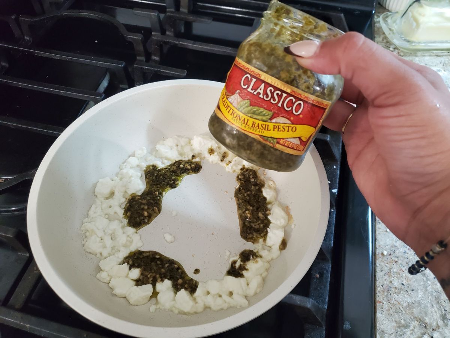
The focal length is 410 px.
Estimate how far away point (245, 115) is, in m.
0.26
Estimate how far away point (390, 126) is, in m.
0.26
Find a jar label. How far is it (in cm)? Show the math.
Position in the image: (270, 109)
Endpoints: (224, 87), (315, 131)
Size in the image = √((315 - 224)² + (131 - 87)²) = 101 px
True size ≈ 6.6 cm
Depth = focal length · true size / size in the image = 410 · 6.6 / 101 = 26.8 cm
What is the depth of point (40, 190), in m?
0.29
